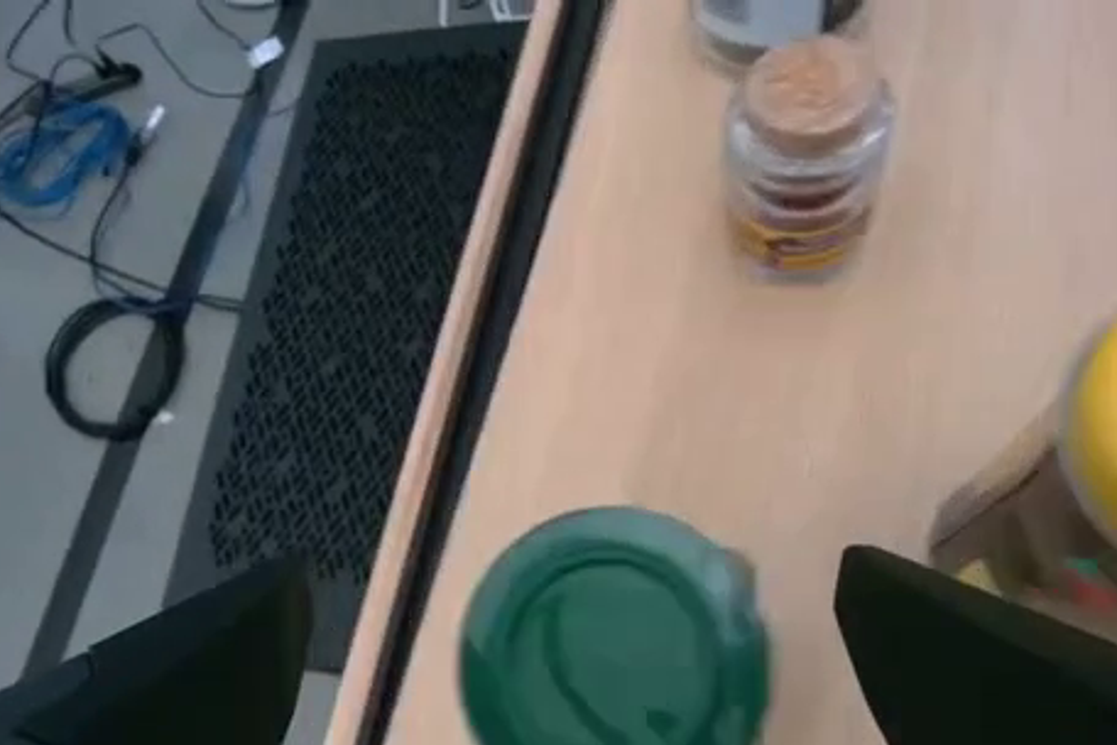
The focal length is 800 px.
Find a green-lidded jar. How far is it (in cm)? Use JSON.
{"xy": [618, 662], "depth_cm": 10.9}
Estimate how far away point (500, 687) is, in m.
0.112
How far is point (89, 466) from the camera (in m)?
1.438
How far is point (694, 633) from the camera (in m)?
0.107
